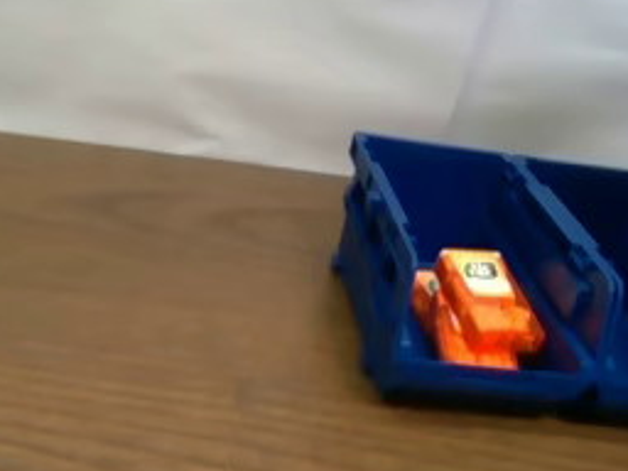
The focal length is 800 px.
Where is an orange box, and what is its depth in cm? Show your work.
Location: (482, 293)
Opposite edges: (457, 251), (513, 349)
Span in pixels = √((513 - 457)² + (349 - 251)²) = 113 px
True span ≈ 6.0 cm
Depth = focal length · true span / span in pixels = 800 · 6.0 / 113 = 42.5 cm
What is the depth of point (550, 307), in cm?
40.2
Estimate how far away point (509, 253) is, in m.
0.453
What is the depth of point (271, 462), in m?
0.349
